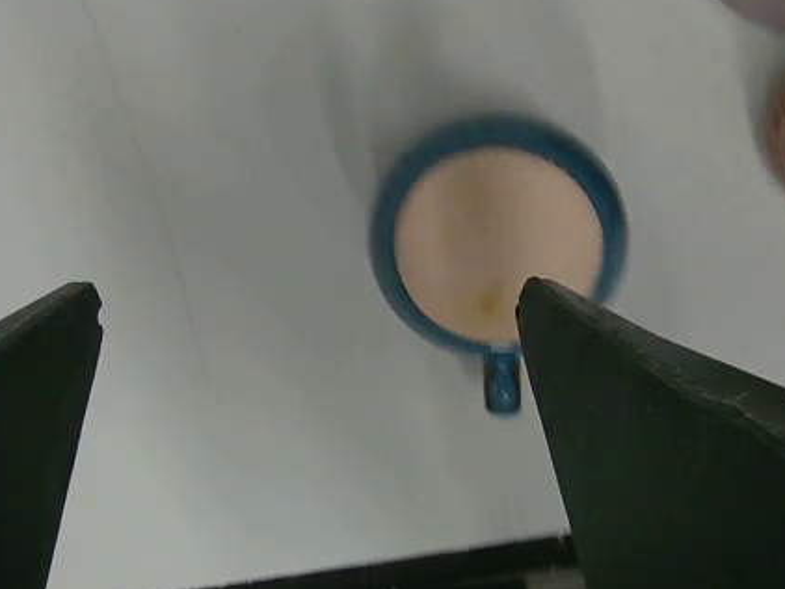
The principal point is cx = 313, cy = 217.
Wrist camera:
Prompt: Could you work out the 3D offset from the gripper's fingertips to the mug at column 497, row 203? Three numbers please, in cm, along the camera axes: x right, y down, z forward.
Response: (5.7, -2.1, 7.2)

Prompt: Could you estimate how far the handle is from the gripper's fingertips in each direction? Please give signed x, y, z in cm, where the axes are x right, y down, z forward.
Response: (6.5, 3.4, 9.9)

